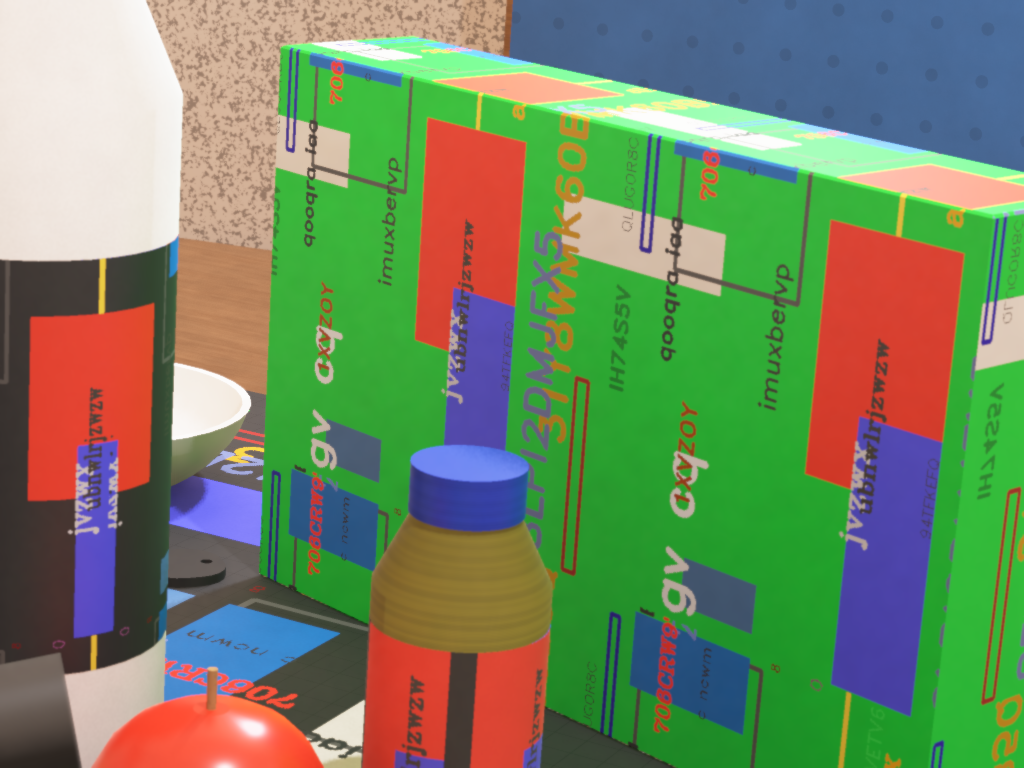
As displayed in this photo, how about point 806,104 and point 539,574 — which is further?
point 806,104

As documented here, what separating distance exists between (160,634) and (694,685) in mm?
149

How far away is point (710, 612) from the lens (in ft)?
2.339

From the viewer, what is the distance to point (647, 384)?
2.355 ft

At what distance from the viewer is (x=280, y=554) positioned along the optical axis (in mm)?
851

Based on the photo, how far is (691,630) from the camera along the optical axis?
719mm

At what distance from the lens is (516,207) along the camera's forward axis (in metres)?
0.746

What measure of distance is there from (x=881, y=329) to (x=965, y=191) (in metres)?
0.041

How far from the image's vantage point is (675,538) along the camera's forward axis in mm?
719

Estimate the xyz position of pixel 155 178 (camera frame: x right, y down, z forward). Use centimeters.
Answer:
(-9.0, -5.2, 64.9)

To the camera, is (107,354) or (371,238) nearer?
(107,354)

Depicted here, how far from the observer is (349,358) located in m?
0.810

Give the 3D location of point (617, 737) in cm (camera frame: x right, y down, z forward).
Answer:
(3.1, 10.2, 74.7)

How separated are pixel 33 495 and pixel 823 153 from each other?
0.744ft

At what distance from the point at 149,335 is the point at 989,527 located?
8.66 inches

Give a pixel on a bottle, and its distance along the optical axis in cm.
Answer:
(459,621), 63.9 cm

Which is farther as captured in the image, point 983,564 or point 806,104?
point 806,104

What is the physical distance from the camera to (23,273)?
0.634m
